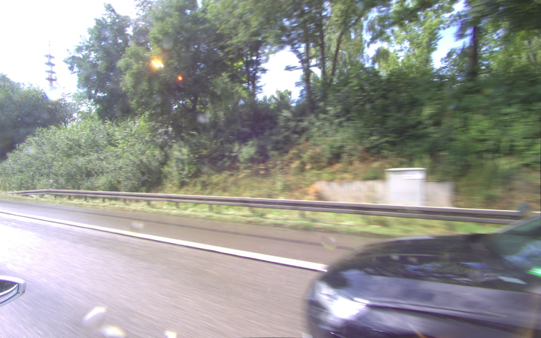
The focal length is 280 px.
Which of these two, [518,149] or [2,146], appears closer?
[518,149]

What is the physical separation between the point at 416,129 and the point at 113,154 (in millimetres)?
19468

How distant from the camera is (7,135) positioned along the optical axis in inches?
1590

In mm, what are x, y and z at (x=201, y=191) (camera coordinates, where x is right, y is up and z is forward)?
(-3817, -911, 15141)

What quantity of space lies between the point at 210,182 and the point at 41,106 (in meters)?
41.2

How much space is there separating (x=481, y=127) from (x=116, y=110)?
2883cm

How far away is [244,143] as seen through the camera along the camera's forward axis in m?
17.0

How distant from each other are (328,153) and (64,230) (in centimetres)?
1048

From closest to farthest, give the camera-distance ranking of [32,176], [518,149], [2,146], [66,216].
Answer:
[518,149], [66,216], [32,176], [2,146]

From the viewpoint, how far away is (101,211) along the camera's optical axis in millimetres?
12332

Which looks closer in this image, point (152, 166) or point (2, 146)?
point (152, 166)

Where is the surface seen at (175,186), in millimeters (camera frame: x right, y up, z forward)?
(-5702, -718, 16479)

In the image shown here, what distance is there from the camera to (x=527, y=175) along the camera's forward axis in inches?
348

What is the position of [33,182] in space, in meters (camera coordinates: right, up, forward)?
(-22.37, -0.72, 26.09)

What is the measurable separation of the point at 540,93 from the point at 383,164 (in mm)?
5548

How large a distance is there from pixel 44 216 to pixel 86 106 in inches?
1477

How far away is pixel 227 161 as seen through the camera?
53.9 ft

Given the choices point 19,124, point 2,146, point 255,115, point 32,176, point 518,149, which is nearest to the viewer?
point 518,149

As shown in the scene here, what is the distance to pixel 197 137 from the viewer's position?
59.9 feet

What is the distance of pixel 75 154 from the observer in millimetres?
23002

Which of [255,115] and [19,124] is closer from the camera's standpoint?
[255,115]

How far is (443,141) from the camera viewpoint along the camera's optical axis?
10627mm

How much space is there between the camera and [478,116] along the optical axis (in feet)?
34.4
